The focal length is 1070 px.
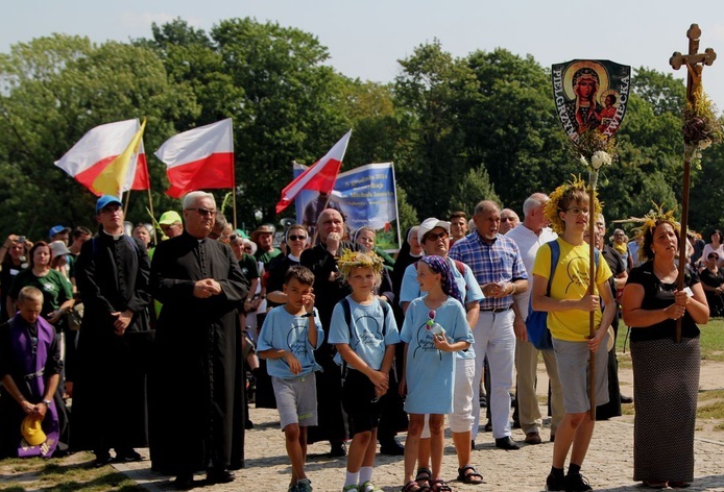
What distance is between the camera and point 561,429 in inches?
284

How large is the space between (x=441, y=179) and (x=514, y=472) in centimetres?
5093

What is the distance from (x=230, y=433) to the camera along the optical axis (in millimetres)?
8431

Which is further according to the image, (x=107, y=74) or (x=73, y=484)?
(x=107, y=74)

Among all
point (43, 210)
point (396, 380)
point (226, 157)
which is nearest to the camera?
point (396, 380)

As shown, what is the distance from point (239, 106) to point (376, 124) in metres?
8.63

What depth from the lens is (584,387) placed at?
7218 millimetres

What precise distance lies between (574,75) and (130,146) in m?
7.19

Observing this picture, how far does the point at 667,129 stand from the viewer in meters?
65.0

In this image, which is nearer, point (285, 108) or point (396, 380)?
point (396, 380)

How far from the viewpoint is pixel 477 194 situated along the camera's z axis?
53264 millimetres

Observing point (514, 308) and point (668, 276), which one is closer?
point (668, 276)

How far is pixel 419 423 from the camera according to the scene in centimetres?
746

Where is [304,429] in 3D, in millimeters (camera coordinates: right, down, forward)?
(-426, 1355, 7879)

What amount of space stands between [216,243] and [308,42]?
5150 centimetres

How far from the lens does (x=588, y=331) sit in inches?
285

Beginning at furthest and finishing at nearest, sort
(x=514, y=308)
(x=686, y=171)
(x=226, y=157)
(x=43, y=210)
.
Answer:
(x=43, y=210) → (x=226, y=157) → (x=514, y=308) → (x=686, y=171)

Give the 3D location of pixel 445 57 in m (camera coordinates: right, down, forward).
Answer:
(4.64, -10.41, 59.09)

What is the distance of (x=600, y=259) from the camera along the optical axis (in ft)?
25.1

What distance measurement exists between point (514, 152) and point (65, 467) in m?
49.6

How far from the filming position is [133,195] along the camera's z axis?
53352mm

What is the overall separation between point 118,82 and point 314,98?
33.6 feet

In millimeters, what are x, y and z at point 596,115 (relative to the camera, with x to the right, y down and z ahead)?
(1900, -1062, 8663)
